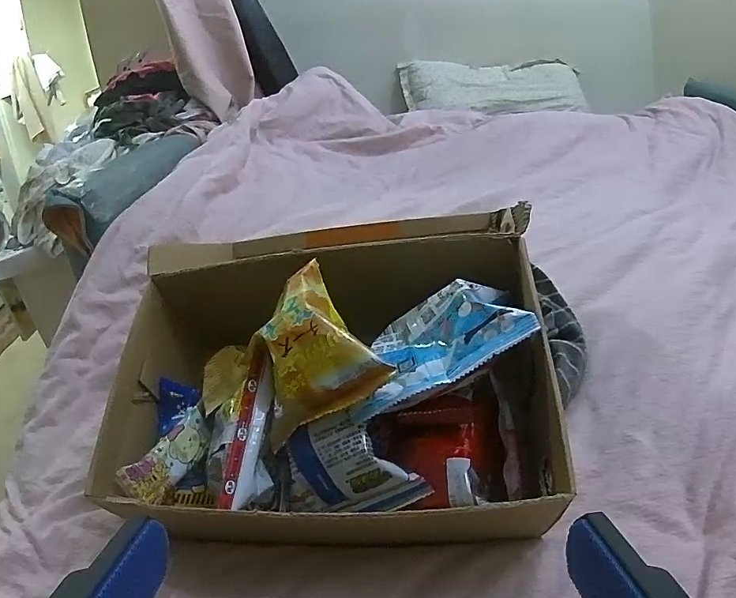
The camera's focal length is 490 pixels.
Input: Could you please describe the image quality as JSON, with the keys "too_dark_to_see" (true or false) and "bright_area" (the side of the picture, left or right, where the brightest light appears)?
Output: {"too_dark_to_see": false, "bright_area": "left"}
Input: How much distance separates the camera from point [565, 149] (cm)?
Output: 93.8
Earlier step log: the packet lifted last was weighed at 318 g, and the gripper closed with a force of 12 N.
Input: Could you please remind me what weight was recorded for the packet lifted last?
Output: 318 g
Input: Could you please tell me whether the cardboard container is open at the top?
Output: Yes, the cardboard container is open at the top.
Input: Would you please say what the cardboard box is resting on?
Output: A bed with pink bedding
